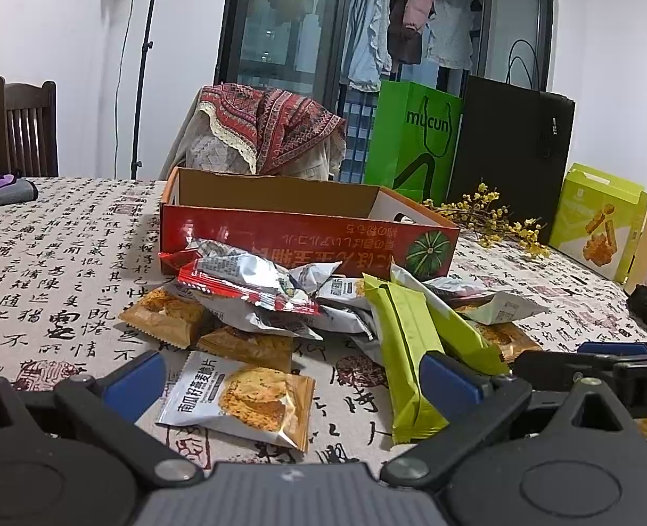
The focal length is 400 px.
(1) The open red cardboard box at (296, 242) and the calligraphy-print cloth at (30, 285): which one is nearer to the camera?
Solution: The calligraphy-print cloth.
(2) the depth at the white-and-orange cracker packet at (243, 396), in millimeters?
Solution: ~210 millimeters.
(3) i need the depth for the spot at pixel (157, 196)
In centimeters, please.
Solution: ~64.9 centimeters.
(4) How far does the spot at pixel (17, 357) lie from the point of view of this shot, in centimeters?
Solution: ~20.3 centimeters.
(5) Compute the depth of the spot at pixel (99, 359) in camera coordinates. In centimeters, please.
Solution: ~22.9 centimeters.
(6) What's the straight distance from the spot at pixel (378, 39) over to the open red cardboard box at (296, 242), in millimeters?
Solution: ~2662 millimeters.
